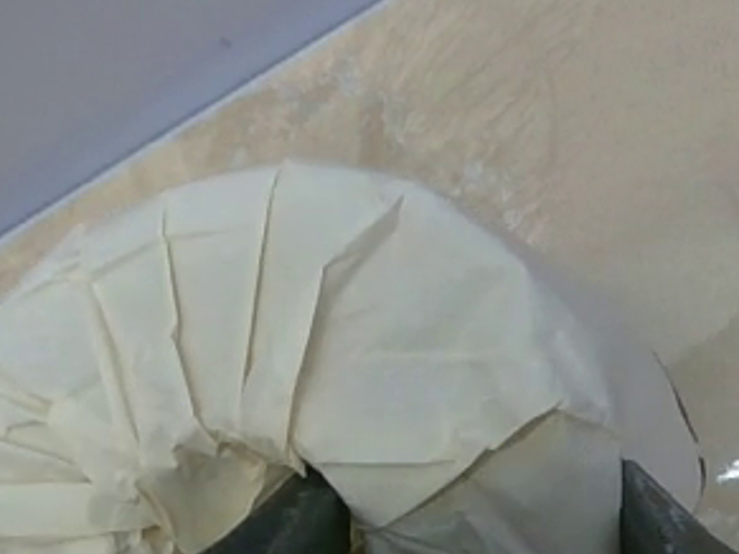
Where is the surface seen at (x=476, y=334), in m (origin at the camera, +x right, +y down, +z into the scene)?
(0.014, 0.007, 0.126)

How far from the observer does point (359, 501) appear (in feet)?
0.402

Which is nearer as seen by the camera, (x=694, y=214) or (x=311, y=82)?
(x=694, y=214)

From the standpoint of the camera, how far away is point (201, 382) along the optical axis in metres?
0.134

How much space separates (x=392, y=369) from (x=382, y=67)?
0.273m

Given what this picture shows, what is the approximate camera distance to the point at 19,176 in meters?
0.409

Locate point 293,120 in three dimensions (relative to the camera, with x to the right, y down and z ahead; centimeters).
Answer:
(-2.8, -5.8, 39.1)

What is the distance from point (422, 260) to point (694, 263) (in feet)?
0.728

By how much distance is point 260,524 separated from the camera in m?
0.111

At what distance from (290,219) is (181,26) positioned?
0.260m

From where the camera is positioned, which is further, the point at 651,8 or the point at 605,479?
the point at 651,8

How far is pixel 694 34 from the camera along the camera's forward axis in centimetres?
34.8

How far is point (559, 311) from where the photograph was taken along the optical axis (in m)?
0.128

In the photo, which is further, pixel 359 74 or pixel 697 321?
pixel 359 74

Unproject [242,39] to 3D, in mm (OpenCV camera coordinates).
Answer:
(-47, -89, 394)

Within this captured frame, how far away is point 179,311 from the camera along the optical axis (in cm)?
13.8

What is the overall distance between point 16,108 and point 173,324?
27.0cm

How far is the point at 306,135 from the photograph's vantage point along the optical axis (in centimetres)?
38.7

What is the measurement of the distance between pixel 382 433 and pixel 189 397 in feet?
0.088

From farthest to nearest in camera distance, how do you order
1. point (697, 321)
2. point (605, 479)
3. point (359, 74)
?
point (359, 74) → point (697, 321) → point (605, 479)

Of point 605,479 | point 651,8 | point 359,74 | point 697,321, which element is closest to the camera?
point 605,479

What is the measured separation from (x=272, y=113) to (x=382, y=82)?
0.044 metres

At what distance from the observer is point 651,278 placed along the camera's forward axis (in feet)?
1.090
